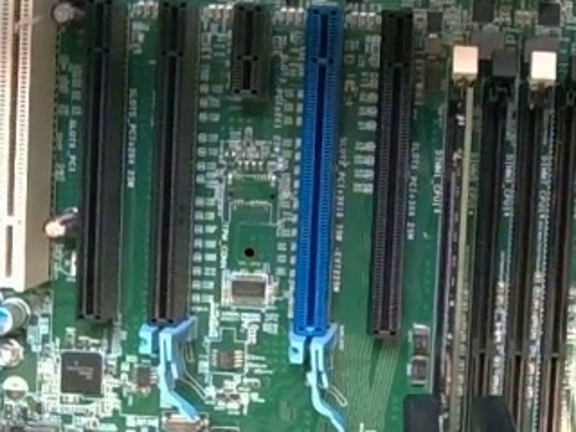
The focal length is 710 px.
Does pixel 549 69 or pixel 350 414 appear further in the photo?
pixel 350 414

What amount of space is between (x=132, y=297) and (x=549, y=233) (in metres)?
0.122

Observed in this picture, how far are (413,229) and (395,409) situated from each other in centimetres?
5.3

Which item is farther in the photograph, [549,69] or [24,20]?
[24,20]

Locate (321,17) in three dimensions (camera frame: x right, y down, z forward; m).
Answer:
(0.009, -0.054, 0.190)

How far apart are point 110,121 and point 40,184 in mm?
26

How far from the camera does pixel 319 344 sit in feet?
0.646

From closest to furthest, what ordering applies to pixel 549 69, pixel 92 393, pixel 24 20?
pixel 549 69, pixel 24 20, pixel 92 393

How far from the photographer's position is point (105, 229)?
20.9cm

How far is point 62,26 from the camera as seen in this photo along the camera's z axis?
20.7cm

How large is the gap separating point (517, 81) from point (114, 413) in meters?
0.151

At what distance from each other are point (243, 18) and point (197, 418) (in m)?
0.112

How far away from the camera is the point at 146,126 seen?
0.210 metres

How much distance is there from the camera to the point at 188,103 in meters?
0.205

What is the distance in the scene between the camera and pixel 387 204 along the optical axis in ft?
0.649

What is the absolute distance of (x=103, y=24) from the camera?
0.200 m

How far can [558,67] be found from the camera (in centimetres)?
18.9

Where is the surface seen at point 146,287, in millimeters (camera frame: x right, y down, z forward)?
(-39, 20, 211)

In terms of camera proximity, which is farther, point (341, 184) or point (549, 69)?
point (341, 184)

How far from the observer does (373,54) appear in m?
0.198

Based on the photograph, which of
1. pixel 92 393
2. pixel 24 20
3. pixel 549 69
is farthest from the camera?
pixel 92 393

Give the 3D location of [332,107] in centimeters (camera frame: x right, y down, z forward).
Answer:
(1.2, -3.0, 19.3)

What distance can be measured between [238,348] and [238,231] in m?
0.034
